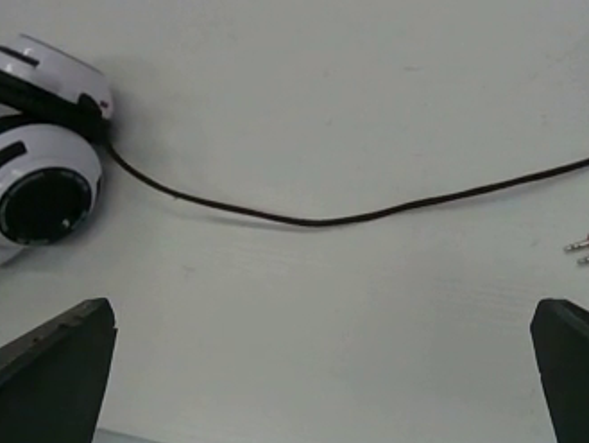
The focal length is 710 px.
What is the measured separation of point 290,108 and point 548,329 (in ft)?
1.28

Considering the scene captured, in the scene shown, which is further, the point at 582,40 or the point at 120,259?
the point at 120,259

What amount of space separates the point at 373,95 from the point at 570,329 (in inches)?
14.93

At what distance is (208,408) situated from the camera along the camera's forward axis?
1.536 feet

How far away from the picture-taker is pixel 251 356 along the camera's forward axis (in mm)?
467

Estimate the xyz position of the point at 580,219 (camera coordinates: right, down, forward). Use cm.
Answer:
(17.2, -0.1, 41.4)

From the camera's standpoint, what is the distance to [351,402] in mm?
435

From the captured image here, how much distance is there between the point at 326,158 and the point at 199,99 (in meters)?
0.12

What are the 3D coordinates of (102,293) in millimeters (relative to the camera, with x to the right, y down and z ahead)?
(-140, 52, 524)

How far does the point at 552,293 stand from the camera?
40.9 cm

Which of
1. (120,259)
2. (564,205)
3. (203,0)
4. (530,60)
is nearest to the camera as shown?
(564,205)

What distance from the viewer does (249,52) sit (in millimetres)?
539

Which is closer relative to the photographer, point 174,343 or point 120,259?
point 174,343

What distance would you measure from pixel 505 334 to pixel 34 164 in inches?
12.83

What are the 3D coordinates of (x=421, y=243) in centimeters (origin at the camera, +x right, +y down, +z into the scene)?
(8.1, 1.4, 44.7)

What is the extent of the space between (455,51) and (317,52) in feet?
0.34

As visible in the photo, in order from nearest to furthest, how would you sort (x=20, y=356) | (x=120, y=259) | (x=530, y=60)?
(x=20, y=356) → (x=530, y=60) → (x=120, y=259)

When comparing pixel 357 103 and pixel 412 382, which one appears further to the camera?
pixel 357 103

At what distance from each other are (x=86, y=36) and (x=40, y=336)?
0.53 meters

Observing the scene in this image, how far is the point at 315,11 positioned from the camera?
1.731 feet

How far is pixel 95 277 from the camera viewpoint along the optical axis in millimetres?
530

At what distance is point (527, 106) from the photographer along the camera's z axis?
17.54 inches

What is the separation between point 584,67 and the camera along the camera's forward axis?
0.44m
